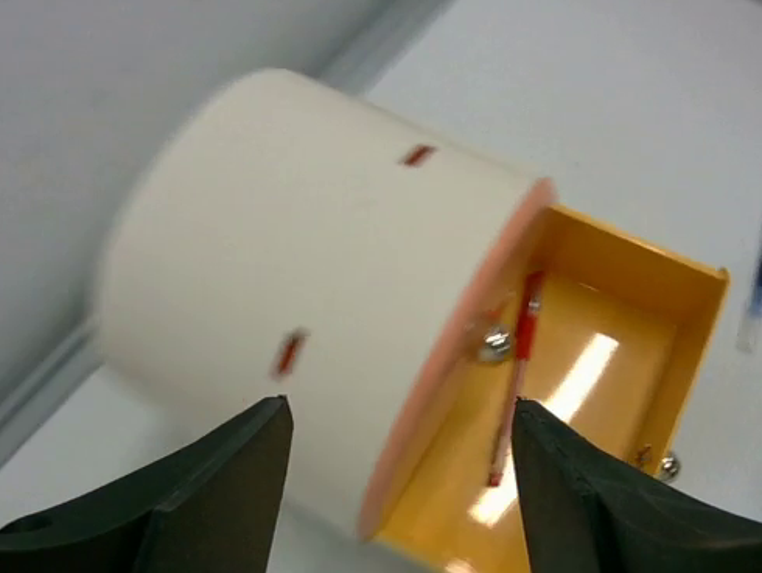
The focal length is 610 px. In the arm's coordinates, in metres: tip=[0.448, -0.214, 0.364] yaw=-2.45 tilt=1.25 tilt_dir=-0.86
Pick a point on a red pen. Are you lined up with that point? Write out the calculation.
Red pen: pixel (532, 288)
Going straight down, the gripper lands at: (440, 513)
Error right in the image ≈ 0.066 m
Error up in the image ≈ 0.148 m
Image right, in the arm's axes = (cos(yaw), sin(yaw)) = (cos(-2.45), sin(-2.45)) = (-0.770, -0.638)
Image up, in the arm's axes = (-sin(yaw), cos(yaw)) = (0.638, -0.770)
Move = error right × image right + error up × image up = 0.066 × (-0.770, -0.638) + 0.148 × (0.638, -0.770) = (0.044, -0.156) m
New position = tip + move = (0.448, -0.214) + (0.044, -0.156) = (0.492, -0.370) m
Distance to move = √(0.044² + (-0.156)²) = 0.162 m
Lined up (within 0.02 m)? 0.162 ≥ 0.02, so no
